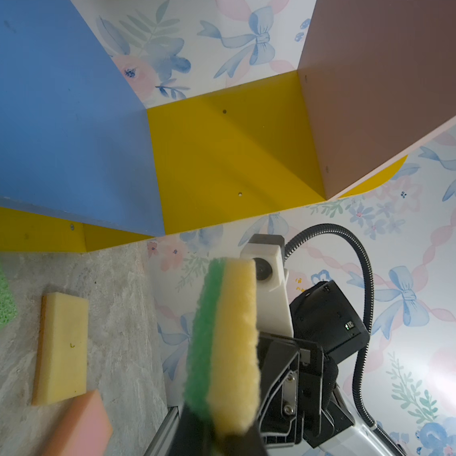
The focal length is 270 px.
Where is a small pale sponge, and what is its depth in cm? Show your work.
Pixel: (62, 344)
Edges: (38, 348), (87, 352)
Span in pixels = sqrt((87 - 38)^2 + (352 - 348)^2) = 49 px
Physical span ≈ 6.5 cm
Depth = focal length * physical span / span in pixels = 270 * 6.5 / 49 = 35.8 cm
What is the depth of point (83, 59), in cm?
26.1
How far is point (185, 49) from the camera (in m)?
0.580
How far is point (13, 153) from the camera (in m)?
0.155
